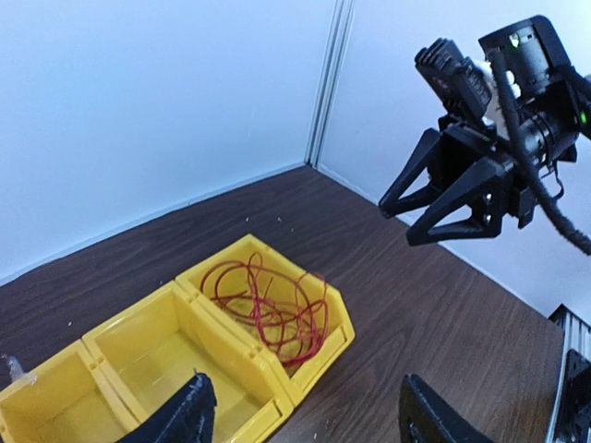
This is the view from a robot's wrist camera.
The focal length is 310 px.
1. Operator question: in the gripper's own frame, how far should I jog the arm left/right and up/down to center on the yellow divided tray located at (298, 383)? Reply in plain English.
The alignment correction needed for the yellow divided tray located at (298, 383) in the gripper's frame is 0.3 in to the left and 6.7 in down.
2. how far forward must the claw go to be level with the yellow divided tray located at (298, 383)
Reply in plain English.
The yellow divided tray located at (298, 383) lies ahead of the gripper tips, along the gripper axis, by 5.3 in.
